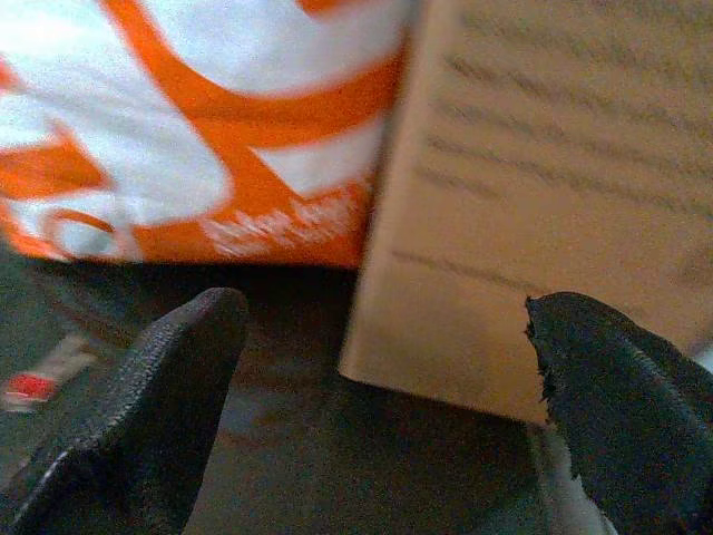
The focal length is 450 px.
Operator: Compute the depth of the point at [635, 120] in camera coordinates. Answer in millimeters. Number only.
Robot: 158
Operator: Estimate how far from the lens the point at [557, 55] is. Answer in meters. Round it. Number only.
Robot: 0.15
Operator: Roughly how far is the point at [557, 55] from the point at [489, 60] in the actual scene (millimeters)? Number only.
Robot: 22
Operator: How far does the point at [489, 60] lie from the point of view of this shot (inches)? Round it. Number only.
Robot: 6
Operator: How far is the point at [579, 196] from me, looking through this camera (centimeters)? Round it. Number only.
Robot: 18
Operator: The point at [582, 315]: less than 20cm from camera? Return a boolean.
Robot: true
